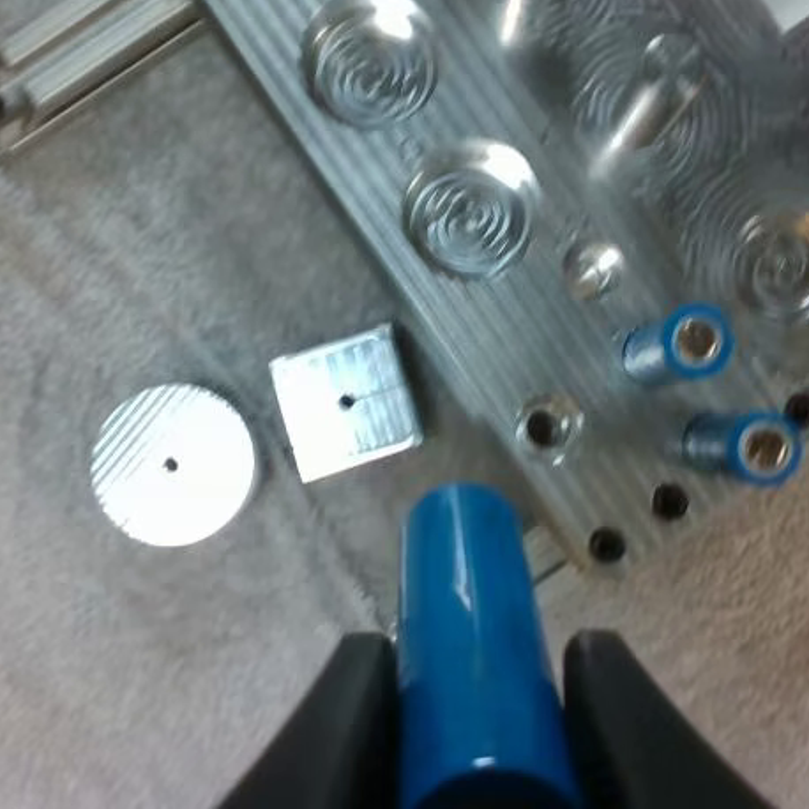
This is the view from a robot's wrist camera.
1. To slide the blue cylinder at x=483, y=712 horizontally in the image until it touches the round grey disc, which way does the blue cylinder at x=483, y=712 move, left or right?
Left
2. In a horizontally flipped copy of this image, which side of the round grey disc would the blue cylinder at x=483, y=712 be on, right or left?
Left
